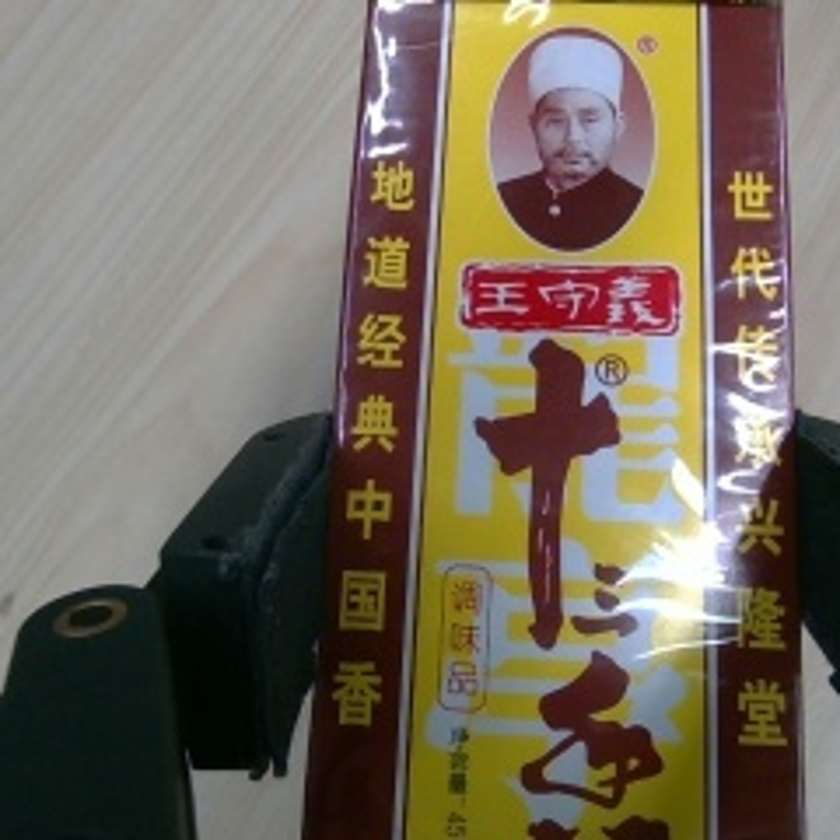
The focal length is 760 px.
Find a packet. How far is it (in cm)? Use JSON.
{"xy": [558, 684], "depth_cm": 8.0}
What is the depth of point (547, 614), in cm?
8.1
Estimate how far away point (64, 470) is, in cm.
18.0
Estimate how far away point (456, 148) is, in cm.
9.1
